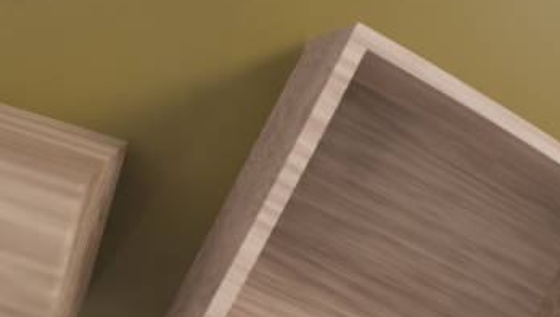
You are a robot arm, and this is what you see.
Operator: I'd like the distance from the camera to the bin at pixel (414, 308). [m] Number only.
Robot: 0.206
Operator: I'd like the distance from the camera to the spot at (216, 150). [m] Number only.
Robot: 0.196
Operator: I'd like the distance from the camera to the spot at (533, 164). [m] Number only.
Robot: 0.170
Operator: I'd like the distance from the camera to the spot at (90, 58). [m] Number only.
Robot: 0.189
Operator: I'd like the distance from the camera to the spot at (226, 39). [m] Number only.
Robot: 0.193
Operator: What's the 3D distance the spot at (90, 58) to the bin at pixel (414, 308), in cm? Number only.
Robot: 12.3
